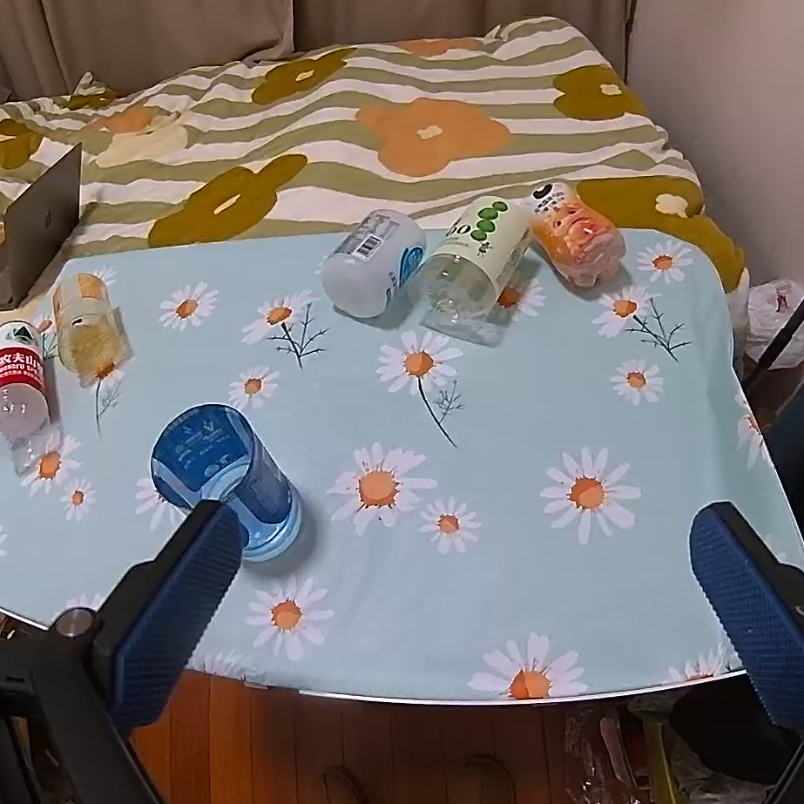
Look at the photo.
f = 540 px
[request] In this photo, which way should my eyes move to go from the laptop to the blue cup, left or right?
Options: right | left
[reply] right
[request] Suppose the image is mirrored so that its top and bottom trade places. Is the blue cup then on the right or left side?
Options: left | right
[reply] left
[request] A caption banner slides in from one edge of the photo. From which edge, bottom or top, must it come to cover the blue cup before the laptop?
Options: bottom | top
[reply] bottom
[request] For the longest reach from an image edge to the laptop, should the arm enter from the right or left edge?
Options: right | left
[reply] right
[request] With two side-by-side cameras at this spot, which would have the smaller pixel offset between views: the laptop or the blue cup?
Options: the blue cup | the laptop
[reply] the laptop
